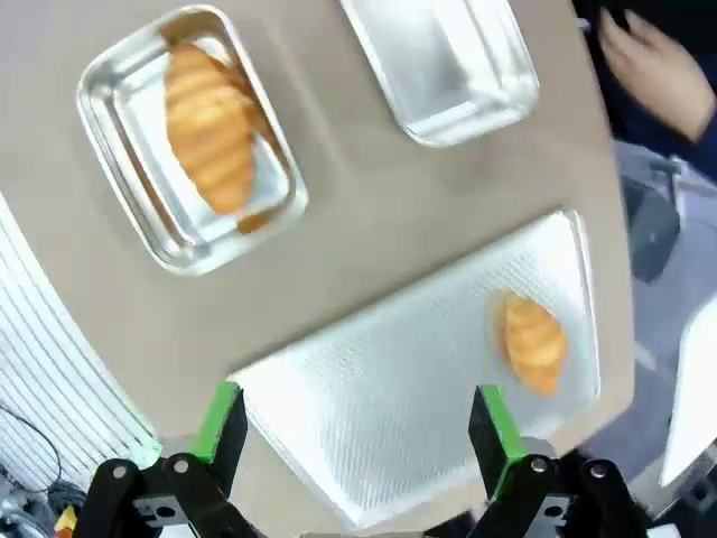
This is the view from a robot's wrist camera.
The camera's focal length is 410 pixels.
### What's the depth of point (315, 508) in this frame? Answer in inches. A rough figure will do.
Approx. 19 in.

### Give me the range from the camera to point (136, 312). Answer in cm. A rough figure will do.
Approx. 35 cm.

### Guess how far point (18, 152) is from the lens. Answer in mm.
Approx. 270 mm.

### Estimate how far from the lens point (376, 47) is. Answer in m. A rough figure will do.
Approx. 0.31 m.

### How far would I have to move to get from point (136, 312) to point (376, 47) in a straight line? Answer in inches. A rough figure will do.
Approx. 13 in.

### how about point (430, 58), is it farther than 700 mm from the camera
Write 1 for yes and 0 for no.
0

